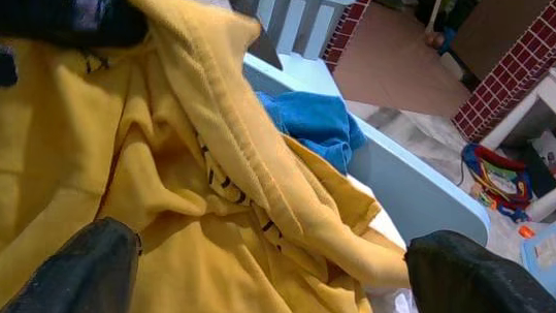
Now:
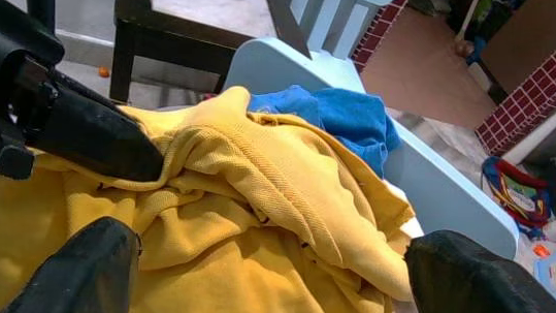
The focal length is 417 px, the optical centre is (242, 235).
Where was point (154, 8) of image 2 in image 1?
hidden
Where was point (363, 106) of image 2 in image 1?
[324, 107]
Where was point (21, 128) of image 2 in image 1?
moved
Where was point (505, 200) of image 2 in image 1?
[487, 185]
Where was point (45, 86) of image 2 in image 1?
moved
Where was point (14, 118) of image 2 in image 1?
moved
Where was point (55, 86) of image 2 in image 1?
moved
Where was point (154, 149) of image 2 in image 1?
moved
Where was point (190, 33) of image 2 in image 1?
hidden
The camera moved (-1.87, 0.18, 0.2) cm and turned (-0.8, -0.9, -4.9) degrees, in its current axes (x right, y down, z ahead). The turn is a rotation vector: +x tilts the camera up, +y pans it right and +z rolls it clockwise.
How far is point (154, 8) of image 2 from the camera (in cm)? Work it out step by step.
Same point in image 1: hidden, so can't triangulate
Estimated depth ≈ 80.8 cm
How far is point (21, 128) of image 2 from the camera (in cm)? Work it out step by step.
Same point in image 1: it moved, so can't triangulate
Estimated depth ≈ 16.9 cm
